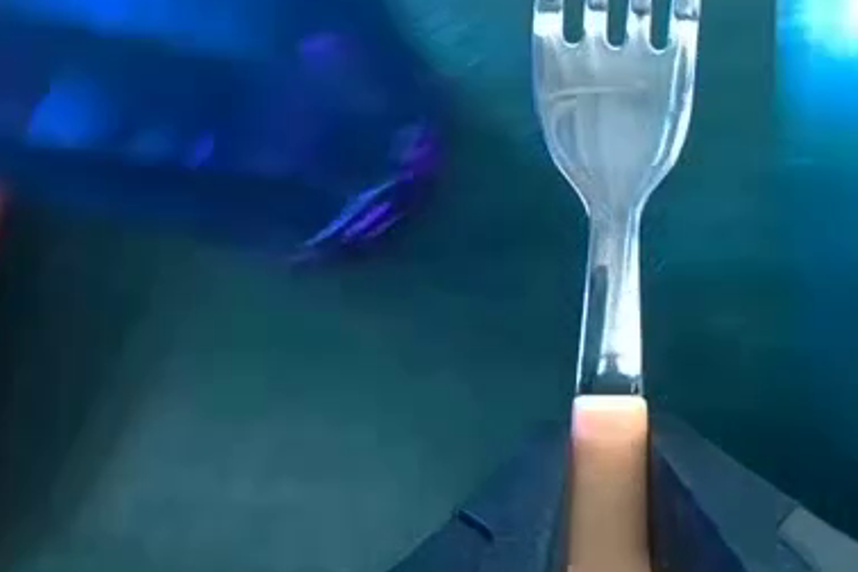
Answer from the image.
(1) The fork located at (613,139) within 31 millimeters of the fingers' ends?
A: No B: Yes
Solution: A
